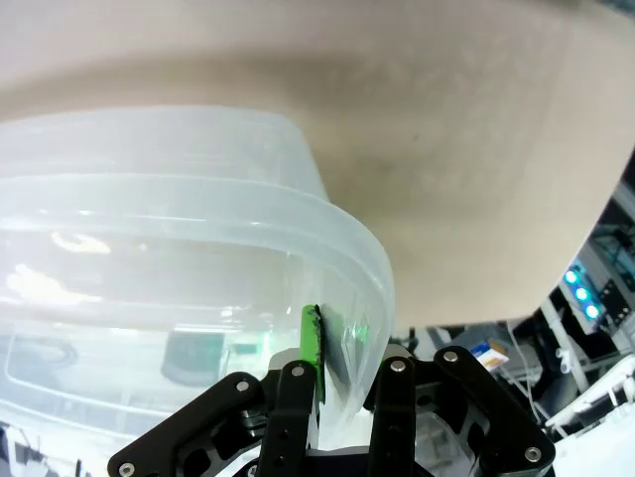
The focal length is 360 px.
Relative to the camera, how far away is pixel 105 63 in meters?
0.129

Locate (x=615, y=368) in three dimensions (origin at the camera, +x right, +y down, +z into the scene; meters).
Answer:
(0.995, 0.410, 0.857)

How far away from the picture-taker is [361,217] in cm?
20.8

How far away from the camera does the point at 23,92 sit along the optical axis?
0.127 meters

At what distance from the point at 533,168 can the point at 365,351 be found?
16.5 centimetres

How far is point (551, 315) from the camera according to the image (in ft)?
4.279

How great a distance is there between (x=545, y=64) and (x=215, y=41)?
0.161 meters

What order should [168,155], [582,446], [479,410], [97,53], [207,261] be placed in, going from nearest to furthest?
[479,410], [97,53], [168,155], [207,261], [582,446]

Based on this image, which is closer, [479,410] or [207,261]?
[479,410]

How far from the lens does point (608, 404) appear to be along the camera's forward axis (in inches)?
35.88

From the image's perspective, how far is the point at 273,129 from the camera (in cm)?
16.4

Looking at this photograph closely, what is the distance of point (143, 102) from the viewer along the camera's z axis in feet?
0.479

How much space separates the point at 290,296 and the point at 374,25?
0.521ft

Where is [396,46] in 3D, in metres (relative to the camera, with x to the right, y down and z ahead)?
(0.034, -0.087, 0.139)

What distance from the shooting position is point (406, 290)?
262 mm

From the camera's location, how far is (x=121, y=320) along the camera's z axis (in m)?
0.226

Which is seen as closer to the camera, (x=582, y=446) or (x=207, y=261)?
(x=207, y=261)

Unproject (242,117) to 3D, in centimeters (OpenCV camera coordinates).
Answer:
(-3.5, -5.9, 15.8)

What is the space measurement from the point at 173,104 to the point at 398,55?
0.105m

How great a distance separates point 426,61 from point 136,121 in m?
0.139

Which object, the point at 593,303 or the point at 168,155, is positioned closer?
the point at 168,155

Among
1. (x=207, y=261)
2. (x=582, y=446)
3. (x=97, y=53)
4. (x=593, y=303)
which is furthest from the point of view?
(x=593, y=303)

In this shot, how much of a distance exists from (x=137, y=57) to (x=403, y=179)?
0.148 meters
